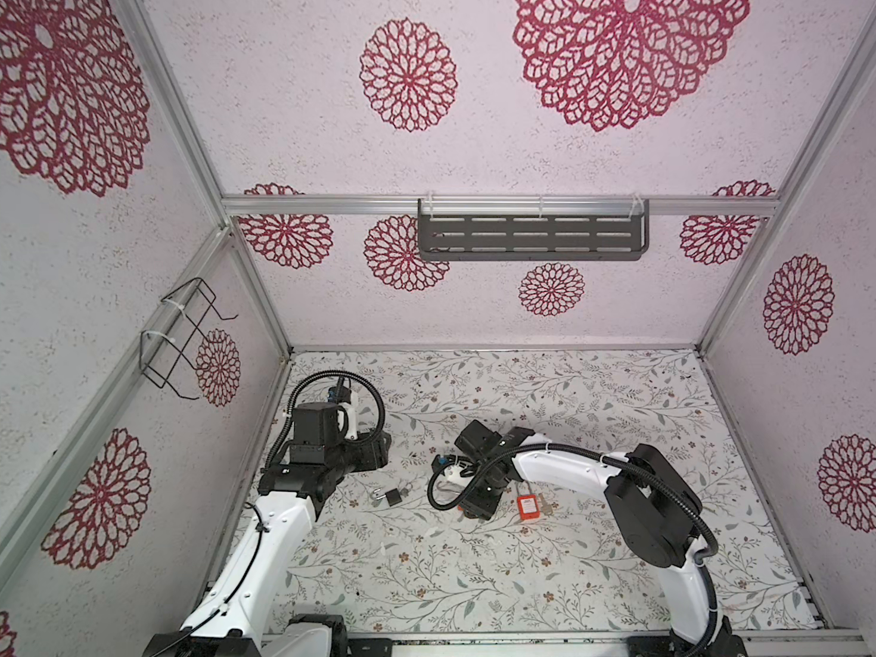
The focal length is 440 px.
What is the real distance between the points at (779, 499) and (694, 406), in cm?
27.2
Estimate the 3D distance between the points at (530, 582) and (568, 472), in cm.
35.4
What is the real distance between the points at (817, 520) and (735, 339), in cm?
49.6
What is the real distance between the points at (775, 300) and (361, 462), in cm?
96.4
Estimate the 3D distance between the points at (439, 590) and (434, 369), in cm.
56.2
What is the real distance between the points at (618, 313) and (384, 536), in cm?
82.3
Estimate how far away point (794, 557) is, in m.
0.927
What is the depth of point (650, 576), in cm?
85.7
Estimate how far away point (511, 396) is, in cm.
113.4
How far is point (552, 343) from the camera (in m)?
1.271
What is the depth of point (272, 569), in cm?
46.9
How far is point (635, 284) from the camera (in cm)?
113.1
